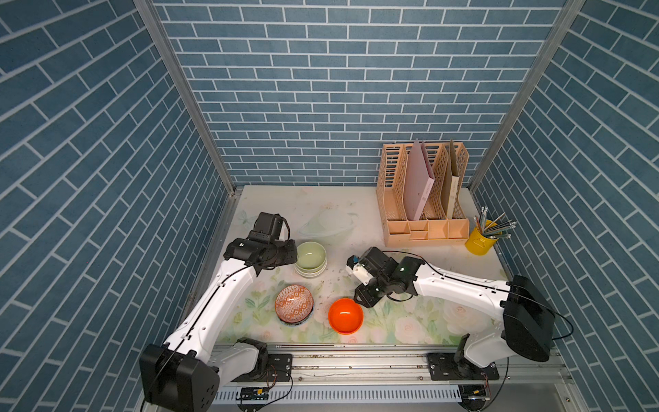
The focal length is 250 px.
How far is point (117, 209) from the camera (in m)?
0.63
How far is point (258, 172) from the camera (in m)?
1.21
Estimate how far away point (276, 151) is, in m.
1.11
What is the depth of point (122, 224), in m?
0.65
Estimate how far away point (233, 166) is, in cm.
117.7
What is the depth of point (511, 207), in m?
0.99
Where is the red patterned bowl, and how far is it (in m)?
(294, 304), 0.837 m
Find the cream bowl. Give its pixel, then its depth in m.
(318, 270), 0.866 m
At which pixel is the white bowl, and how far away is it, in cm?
(316, 275), 87.4 cm
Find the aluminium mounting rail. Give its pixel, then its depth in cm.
(322, 363), 77.2 cm
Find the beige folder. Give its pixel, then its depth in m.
(450, 189), 0.903 m
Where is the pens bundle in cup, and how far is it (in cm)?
(495, 229), 95.6 cm
